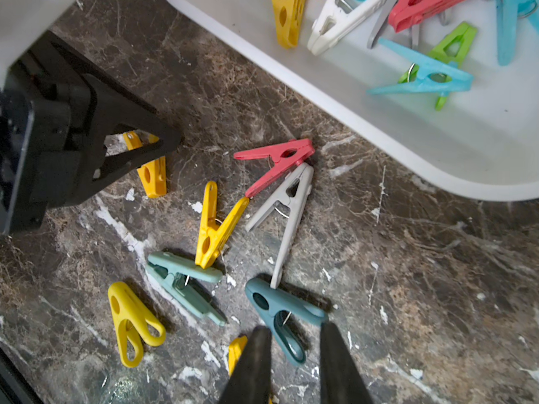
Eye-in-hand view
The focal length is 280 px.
If the light-blue clothespin at column 523, row 1 and the teal clothespin at column 170, row 269 were swept rightward together in the camera's view, which of the light-blue clothespin at column 523, row 1 or the teal clothespin at column 170, row 269 would be at the back, liable to be bumped from behind?
[A] the teal clothespin [B] the light-blue clothespin
[A] the teal clothespin
From the camera's view, does putting your hand on the right side of the yellow clothespin at column 133, row 318 and pushing move the yellow clothespin at column 133, row 318 toward the light-blue clothespin at column 523, row 1?
[A] yes [B] no
[B] no
